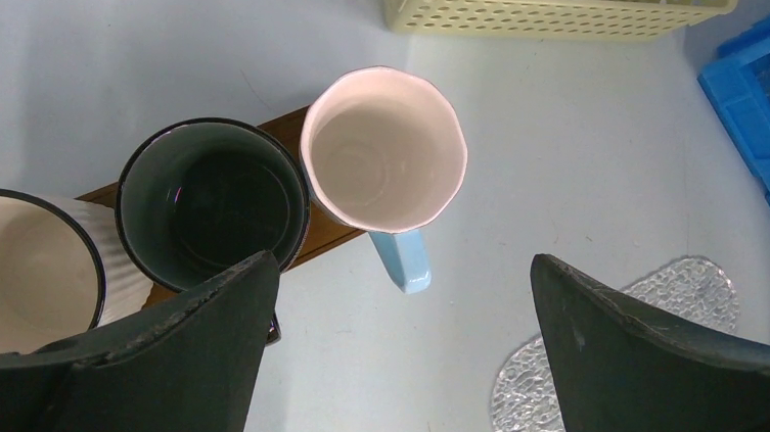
| lateral gap from the gripper to the light blue mug at (x=381, y=142) | Left 1.6 cm |
| side shift to align with the wooden tray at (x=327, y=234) | Left 5.6 cm |
| nearest to gripper (the white ribbed mug at (x=59, y=283) | the dark green mug at (x=214, y=188)) | The dark green mug |
